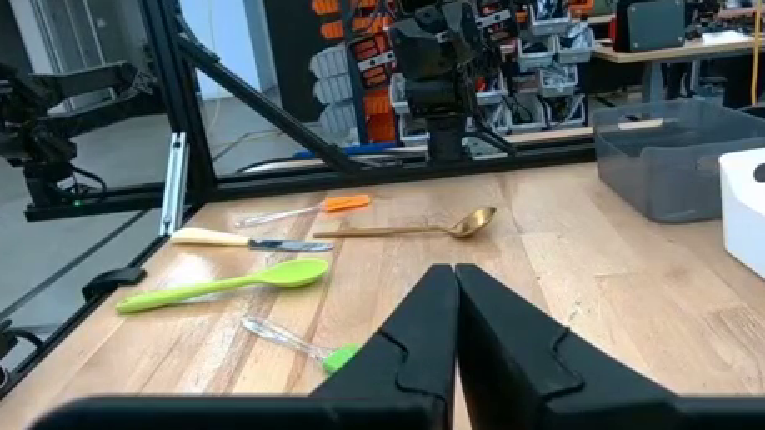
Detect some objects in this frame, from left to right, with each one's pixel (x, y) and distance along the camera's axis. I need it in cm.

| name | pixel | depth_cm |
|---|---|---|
| butter knife | [184, 235] | 65.1 |
| green spoon | [290, 274] | 51.1 |
| clear green utensil | [330, 360] | 39.1 |
| orange handled utensil | [334, 204] | 70.1 |
| gold spoon | [477, 220] | 56.2 |

